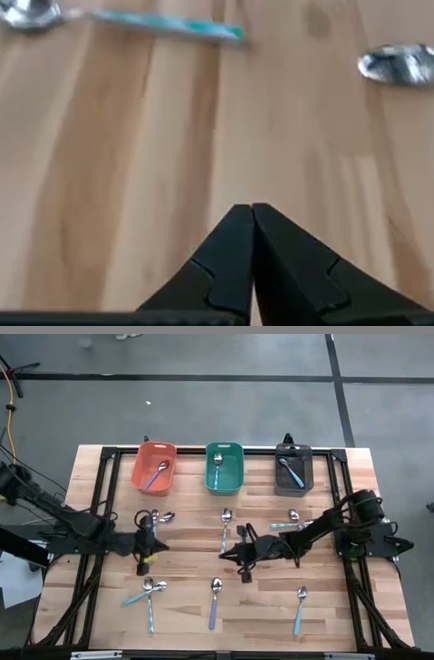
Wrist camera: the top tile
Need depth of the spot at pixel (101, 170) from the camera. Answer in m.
Around 0.229 m.
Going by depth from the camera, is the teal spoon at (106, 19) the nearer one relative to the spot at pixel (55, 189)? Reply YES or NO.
NO.
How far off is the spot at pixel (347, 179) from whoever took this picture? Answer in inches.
The depth is 8.9 in.
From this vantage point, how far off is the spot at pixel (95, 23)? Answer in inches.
The camera is 11.5 in from the spot at pixel (95, 23).
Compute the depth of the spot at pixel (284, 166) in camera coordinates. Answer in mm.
It's 231 mm away.
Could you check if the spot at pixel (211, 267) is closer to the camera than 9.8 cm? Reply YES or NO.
YES.
